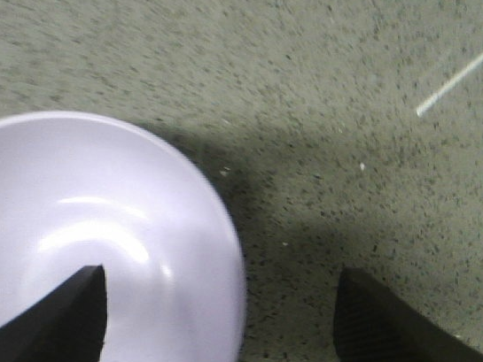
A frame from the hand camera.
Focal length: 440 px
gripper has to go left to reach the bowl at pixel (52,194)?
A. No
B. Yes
B

